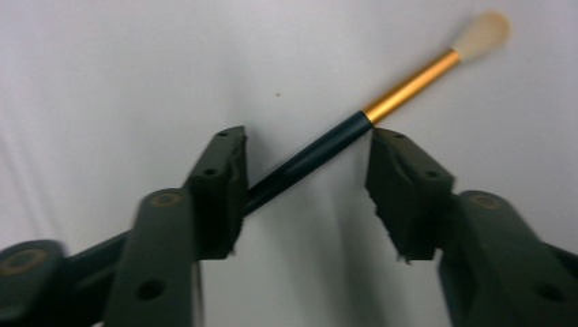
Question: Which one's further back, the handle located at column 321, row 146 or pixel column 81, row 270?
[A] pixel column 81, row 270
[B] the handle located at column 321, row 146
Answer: [B]

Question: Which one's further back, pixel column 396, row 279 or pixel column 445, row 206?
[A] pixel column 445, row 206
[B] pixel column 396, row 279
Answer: [B]

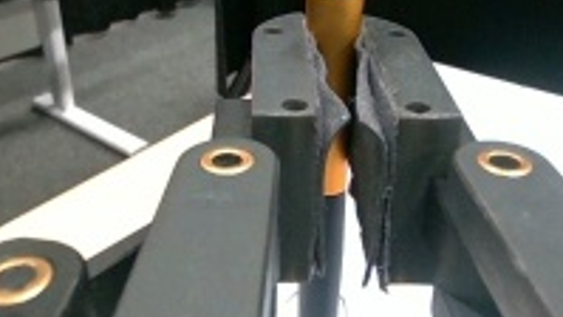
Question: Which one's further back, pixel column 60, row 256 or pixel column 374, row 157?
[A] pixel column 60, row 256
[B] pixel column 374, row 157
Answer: [B]

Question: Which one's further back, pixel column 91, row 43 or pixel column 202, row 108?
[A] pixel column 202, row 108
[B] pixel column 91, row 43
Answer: [B]

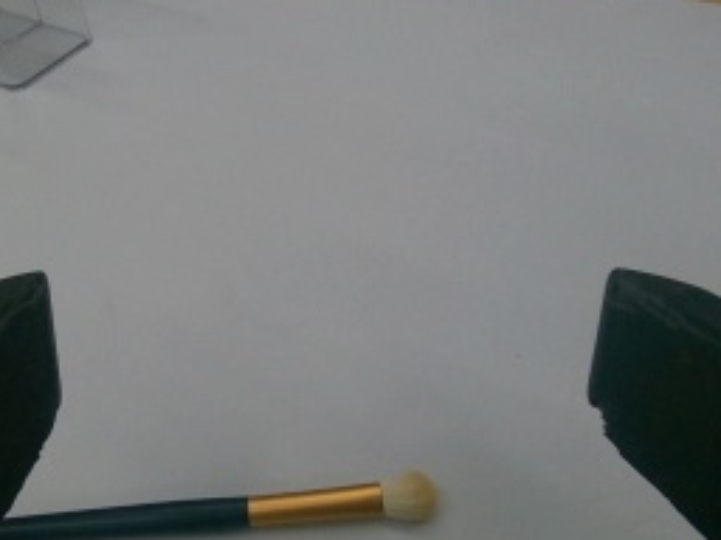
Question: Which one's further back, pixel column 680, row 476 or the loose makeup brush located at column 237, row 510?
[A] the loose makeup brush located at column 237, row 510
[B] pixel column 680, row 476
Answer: [A]

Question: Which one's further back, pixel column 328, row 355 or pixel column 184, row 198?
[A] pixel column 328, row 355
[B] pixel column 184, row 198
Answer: [B]

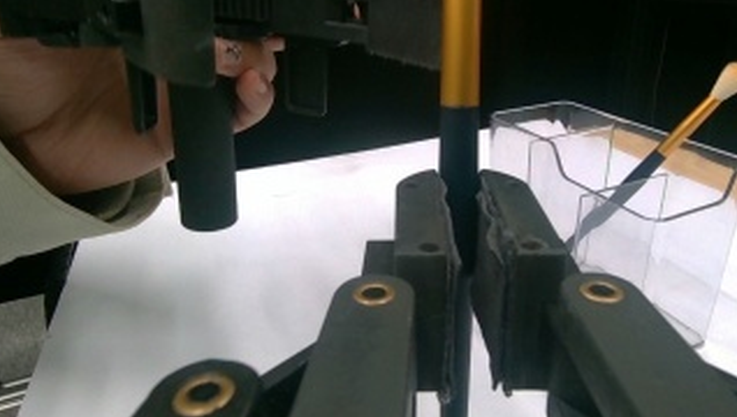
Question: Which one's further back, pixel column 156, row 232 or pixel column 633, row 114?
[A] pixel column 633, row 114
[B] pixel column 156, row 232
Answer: [A]

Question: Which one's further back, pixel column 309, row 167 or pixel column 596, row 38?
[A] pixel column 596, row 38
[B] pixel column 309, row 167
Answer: [A]

